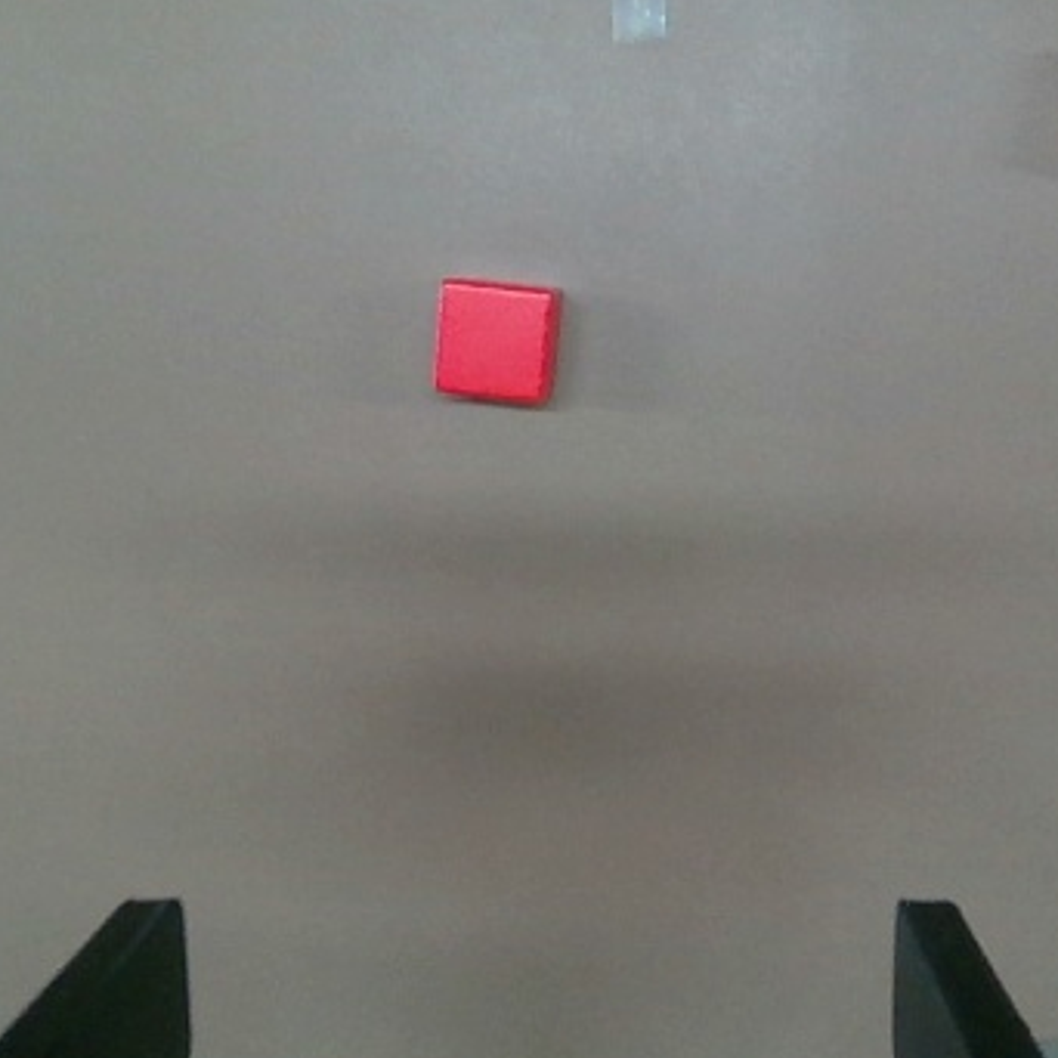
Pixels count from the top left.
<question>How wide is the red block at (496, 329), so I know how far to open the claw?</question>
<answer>2 in</answer>
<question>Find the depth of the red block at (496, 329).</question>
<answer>20 in</answer>
